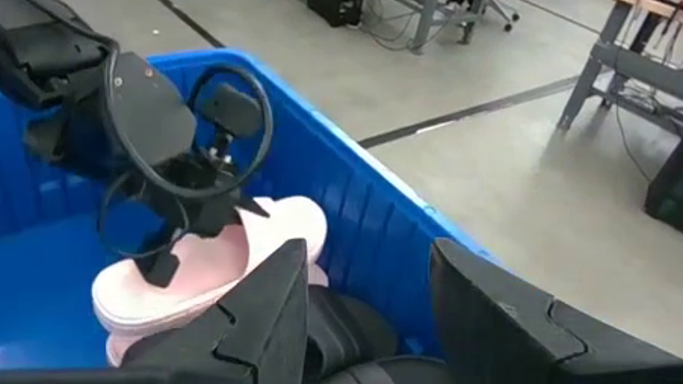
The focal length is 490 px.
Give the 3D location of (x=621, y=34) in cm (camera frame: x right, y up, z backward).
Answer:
(161.9, 91.3, -283.0)

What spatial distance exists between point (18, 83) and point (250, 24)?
3.279m

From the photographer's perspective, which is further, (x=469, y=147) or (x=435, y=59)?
(x=435, y=59)

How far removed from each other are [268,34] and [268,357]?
3.473 m

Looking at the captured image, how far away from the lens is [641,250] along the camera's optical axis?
7.161 feet

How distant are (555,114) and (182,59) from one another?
292.2 centimetres

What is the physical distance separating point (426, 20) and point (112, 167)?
10.862ft

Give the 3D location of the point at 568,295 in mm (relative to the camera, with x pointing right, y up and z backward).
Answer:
(862, -391, -1895)

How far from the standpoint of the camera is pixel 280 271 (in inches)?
3.40

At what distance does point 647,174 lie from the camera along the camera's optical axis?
2.682 m

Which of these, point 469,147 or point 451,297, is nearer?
point 451,297

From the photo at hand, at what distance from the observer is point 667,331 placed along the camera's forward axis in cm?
183.6

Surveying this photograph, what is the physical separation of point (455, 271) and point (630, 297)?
2.195 meters

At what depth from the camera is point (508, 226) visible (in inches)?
85.01

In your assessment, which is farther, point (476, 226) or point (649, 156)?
point (649, 156)

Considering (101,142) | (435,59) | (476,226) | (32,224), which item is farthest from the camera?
(435,59)

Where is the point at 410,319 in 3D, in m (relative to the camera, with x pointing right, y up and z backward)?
(0.068, -0.127, -0.499)

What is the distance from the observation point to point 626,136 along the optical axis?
2.971 meters

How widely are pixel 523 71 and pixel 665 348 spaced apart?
225.5 centimetres

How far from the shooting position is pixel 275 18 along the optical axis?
3531 millimetres

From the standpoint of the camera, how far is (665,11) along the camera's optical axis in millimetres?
2295

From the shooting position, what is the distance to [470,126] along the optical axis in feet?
9.128

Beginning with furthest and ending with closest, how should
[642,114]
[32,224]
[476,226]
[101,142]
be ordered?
[642,114]
[476,226]
[32,224]
[101,142]
